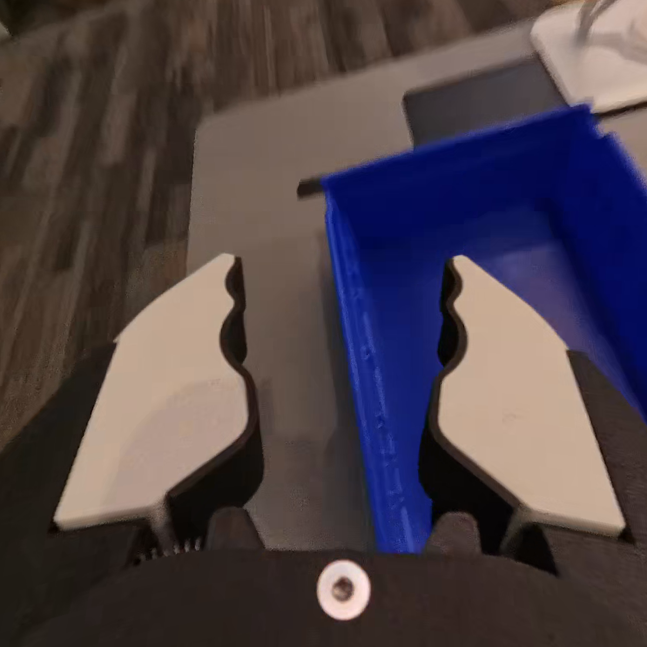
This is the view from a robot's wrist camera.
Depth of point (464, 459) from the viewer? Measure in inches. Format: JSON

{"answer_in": 2.7}

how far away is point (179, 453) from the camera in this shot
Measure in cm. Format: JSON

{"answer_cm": 7.2}

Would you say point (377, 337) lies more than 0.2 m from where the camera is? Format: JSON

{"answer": true}

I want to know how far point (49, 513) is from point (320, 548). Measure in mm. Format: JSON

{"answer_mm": 309}

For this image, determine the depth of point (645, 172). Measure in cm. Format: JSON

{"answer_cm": 36.5}

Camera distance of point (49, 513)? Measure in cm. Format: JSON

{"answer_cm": 6.5}

